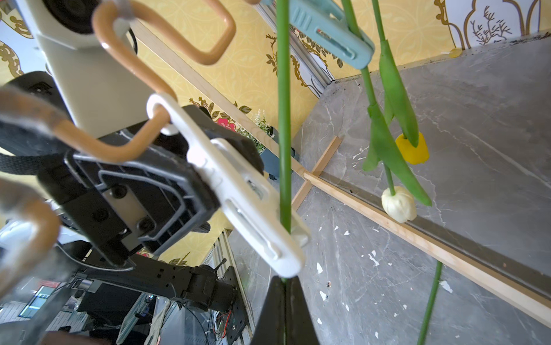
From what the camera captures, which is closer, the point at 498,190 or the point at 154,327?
the point at 498,190

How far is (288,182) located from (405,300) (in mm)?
305

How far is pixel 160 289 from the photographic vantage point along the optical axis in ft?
1.431

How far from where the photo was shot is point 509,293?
7.12 inches

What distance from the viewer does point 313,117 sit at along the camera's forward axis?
758mm

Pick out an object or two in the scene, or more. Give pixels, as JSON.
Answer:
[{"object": "teal clip", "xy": [331, 31]}, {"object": "yellow tulip", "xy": [411, 150]}, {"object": "white tulip", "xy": [399, 203]}, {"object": "white clip", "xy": [237, 195]}]

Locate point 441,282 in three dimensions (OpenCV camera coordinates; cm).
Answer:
(22.0, 13.6, 25.2)

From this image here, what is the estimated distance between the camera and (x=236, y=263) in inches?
24.71

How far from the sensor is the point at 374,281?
1.025 ft

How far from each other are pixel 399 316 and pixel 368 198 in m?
0.191

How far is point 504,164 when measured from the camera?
0.873 ft

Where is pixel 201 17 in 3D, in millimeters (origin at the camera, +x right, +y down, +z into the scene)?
(-235, -457, 634)

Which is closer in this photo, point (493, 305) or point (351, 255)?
point (493, 305)

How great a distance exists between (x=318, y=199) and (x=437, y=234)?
0.257m

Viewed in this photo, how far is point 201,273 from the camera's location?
48.8 centimetres

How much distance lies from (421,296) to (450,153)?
8.72 inches

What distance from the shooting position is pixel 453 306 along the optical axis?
23.4 centimetres

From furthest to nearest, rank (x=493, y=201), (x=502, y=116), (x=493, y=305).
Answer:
(x=502, y=116) > (x=493, y=201) > (x=493, y=305)
